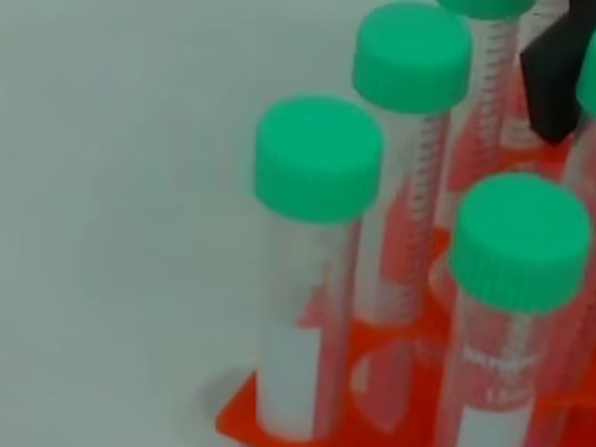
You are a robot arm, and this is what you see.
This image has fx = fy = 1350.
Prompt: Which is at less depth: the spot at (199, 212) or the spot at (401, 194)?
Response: the spot at (401, 194)

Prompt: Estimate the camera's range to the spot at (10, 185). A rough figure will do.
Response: roughly 38 cm

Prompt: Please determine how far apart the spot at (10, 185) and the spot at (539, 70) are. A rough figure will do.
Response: roughly 18 cm

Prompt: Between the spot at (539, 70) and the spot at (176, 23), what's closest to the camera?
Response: the spot at (539, 70)

